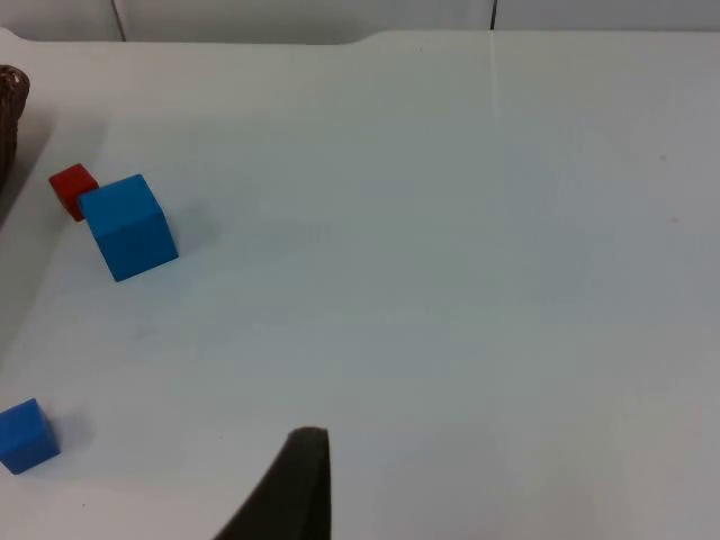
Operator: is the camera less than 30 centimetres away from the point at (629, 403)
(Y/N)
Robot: N
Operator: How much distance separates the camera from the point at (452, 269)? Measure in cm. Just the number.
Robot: 51.1
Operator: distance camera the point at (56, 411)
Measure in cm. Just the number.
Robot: 44.3
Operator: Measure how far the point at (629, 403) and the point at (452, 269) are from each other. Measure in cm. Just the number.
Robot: 15.3
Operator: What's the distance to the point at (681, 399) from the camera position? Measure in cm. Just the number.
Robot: 43.5
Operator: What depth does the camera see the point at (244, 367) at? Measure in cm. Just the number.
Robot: 45.9
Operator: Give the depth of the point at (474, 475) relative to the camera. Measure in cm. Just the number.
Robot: 40.6
